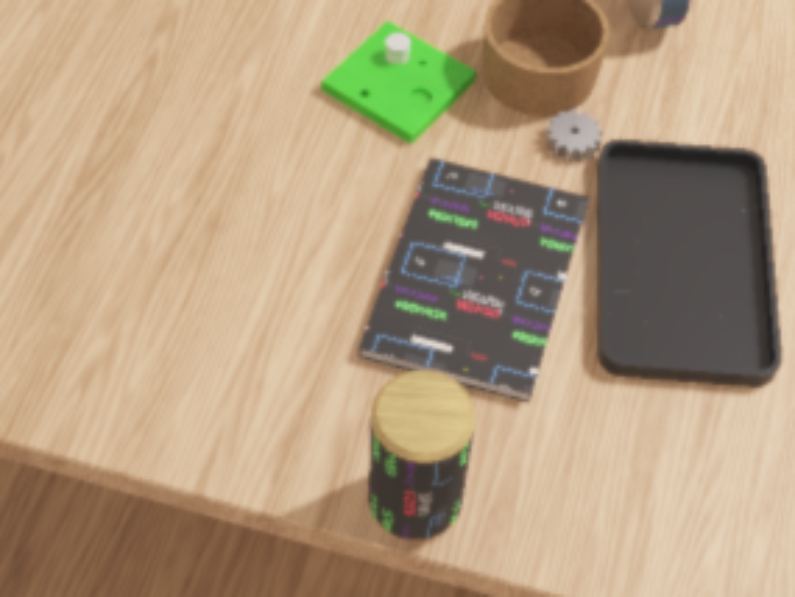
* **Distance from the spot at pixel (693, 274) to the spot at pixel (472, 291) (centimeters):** 17.5
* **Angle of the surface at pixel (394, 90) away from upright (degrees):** 89
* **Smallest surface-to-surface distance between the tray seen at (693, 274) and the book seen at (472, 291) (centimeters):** 0.8
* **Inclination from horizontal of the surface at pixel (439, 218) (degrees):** 0
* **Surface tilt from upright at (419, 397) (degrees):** 90
